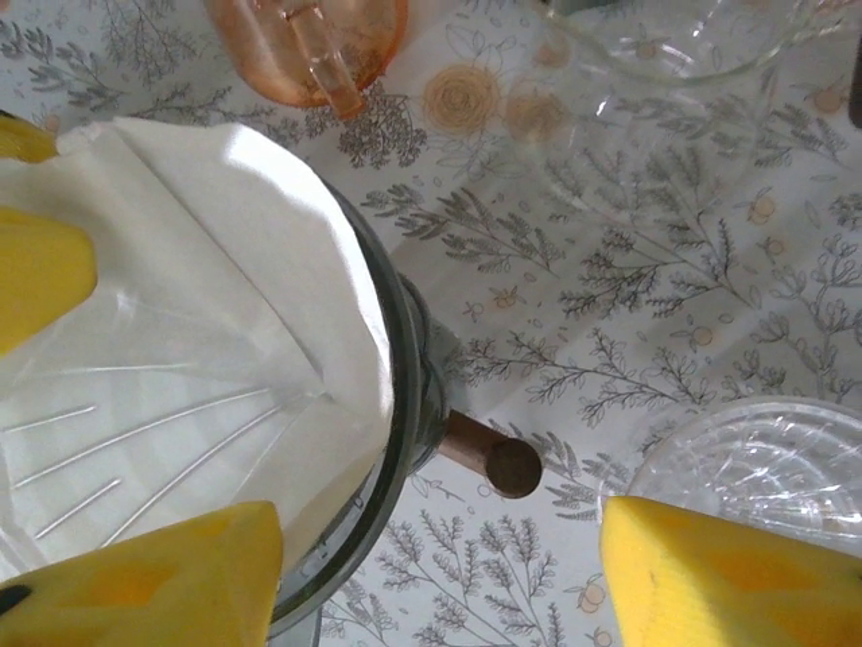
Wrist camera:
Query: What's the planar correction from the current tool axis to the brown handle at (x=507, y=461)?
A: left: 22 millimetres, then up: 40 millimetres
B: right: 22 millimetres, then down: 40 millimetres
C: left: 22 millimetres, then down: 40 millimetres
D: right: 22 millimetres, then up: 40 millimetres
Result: B: right: 22 millimetres, then down: 40 millimetres
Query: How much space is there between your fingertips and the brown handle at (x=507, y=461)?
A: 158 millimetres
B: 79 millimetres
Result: B: 79 millimetres
